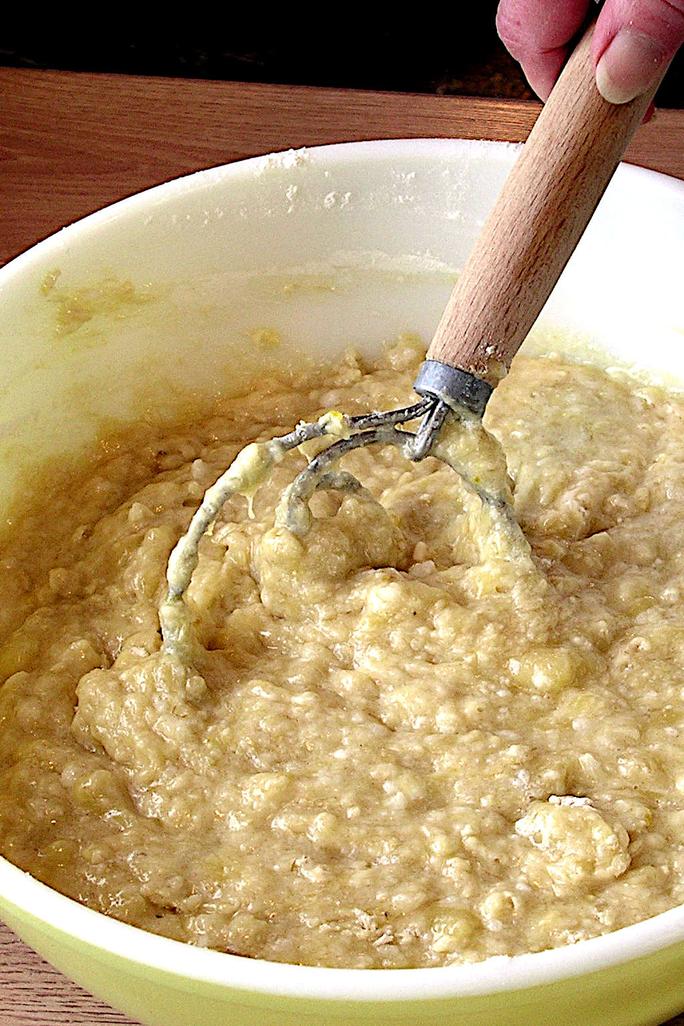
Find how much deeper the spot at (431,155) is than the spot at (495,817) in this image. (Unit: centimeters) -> 16 centimetres
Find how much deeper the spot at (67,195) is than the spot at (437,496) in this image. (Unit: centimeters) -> 13 centimetres
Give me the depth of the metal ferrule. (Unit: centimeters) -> 63 centimetres
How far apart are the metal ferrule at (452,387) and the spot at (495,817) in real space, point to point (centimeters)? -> 14 centimetres
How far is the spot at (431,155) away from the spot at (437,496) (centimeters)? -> 14 centimetres
